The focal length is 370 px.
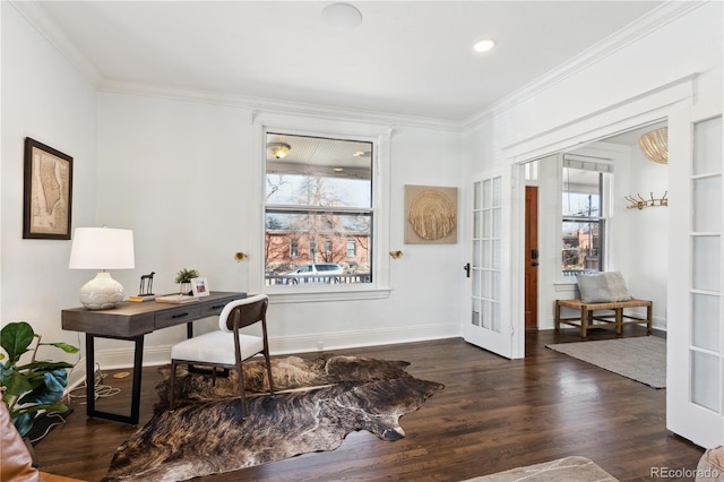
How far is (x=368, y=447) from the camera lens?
7.22ft

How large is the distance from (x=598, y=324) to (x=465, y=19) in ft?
15.0

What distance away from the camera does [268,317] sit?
13.0 ft

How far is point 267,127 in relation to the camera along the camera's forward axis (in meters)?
4.01

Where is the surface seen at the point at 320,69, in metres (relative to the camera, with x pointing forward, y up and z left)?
(3.24, 1.48, 0.36)

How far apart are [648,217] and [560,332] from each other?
86.9 inches

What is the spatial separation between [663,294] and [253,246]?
5568mm

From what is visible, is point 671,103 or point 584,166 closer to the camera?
point 671,103

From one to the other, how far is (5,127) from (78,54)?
3.70ft

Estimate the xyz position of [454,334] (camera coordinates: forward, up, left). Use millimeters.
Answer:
(4684, -1166, -1152)

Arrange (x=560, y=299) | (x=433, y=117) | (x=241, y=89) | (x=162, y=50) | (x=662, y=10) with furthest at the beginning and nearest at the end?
1. (x=560, y=299)
2. (x=433, y=117)
3. (x=241, y=89)
4. (x=162, y=50)
5. (x=662, y=10)

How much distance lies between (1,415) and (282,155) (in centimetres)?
334

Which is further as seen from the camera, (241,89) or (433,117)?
(433,117)

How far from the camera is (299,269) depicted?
416cm

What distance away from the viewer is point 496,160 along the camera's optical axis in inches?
162

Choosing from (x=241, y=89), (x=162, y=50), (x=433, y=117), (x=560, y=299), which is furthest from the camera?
(x=560, y=299)

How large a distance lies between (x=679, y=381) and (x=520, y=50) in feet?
8.27

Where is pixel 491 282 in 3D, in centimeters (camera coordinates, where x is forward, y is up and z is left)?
(421, -46, -146)

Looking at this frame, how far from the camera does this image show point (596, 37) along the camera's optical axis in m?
2.71

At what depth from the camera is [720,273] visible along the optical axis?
2082 mm

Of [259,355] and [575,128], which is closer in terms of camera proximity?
[575,128]

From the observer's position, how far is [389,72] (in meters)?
3.30

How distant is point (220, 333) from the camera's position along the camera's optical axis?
9.68ft
